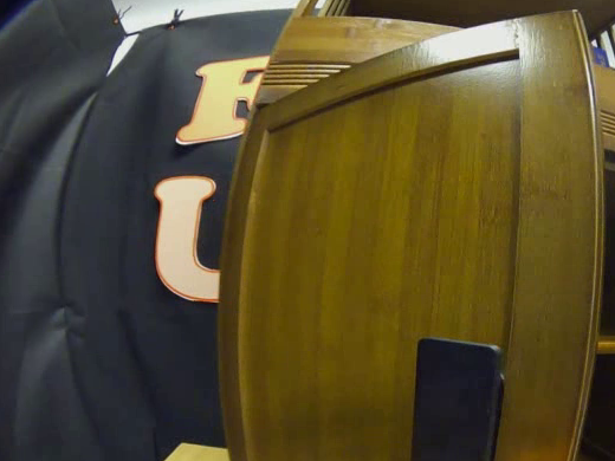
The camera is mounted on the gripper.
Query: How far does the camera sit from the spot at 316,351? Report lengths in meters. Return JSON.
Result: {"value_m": 0.225}
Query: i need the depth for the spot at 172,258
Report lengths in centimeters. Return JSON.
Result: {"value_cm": 85.3}
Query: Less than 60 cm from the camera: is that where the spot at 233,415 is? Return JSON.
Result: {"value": true}
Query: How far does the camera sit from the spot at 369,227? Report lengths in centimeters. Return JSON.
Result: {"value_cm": 20.2}
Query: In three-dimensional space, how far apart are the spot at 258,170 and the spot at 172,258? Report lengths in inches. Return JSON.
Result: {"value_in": 24.2}
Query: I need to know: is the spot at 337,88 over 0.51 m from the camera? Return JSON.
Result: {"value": false}
